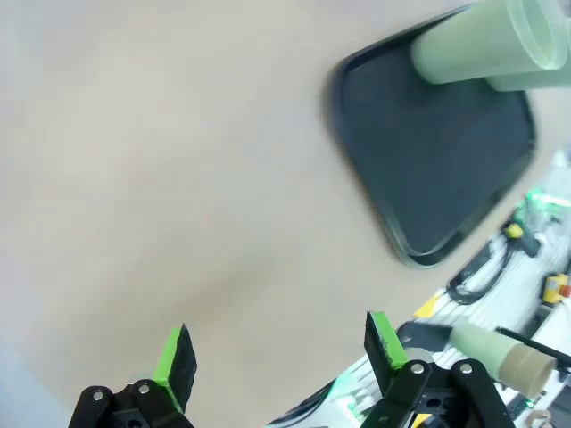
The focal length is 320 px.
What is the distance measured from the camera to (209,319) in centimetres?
30.9

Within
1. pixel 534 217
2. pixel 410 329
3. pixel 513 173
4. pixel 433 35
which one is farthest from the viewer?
pixel 534 217

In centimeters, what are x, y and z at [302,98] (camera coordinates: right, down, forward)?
(1.9, -11.7, 30.7)

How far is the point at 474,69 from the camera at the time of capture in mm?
259

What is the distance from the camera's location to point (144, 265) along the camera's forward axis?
285mm

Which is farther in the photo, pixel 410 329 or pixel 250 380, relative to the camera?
pixel 410 329

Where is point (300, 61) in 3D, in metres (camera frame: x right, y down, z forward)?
(0.017, -0.155, 0.300)

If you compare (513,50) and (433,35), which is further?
(433,35)

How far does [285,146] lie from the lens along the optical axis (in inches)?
12.16

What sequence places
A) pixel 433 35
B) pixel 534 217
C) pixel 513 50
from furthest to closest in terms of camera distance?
pixel 534 217, pixel 433 35, pixel 513 50

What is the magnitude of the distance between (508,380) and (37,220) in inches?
28.93

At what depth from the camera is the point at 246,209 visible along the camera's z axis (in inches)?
12.09

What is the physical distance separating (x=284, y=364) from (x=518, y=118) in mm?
495

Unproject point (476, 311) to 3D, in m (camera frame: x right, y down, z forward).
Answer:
(0.441, 0.217, 0.626)

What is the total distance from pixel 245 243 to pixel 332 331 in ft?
0.474

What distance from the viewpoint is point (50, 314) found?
10.22 inches

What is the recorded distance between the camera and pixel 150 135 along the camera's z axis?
273mm

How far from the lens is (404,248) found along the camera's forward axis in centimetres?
35.1

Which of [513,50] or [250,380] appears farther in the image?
[250,380]

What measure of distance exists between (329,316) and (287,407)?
0.424 feet

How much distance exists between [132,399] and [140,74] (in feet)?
0.893

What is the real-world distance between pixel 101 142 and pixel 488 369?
0.703 meters

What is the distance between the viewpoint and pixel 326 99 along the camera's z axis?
31.3cm
